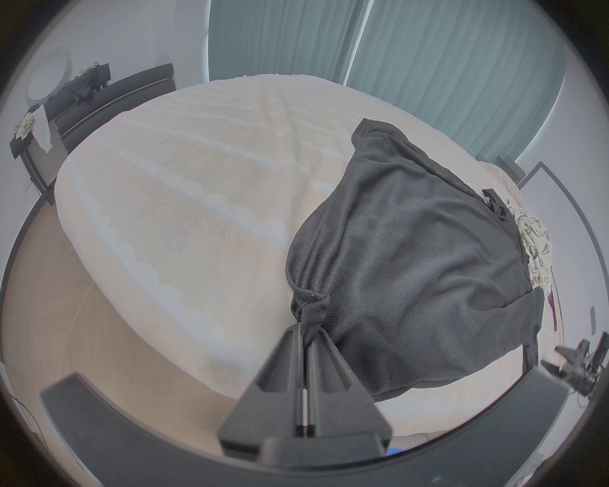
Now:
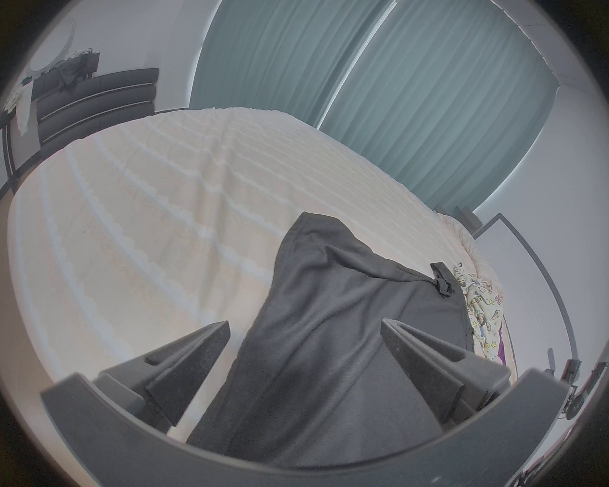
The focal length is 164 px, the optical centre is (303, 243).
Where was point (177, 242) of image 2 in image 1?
[261, 135]
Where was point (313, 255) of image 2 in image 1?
[380, 145]
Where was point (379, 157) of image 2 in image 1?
[412, 108]
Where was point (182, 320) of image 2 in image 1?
[281, 173]
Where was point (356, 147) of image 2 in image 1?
[387, 100]
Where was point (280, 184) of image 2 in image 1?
[331, 113]
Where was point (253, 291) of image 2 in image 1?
[338, 163]
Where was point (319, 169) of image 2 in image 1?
[360, 109]
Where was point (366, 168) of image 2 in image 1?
[402, 114]
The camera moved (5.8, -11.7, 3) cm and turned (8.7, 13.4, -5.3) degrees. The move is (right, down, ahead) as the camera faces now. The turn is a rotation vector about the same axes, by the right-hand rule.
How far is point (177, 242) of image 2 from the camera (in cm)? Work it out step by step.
Same point in image 1: (261, 135)
Lens distortion: too large to triangulate
Depth by eye ≈ 16.1 cm
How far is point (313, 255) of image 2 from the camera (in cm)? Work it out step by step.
Same point in image 1: (380, 145)
Lens distortion: too large to triangulate
Depth by eye ≈ 22.0 cm
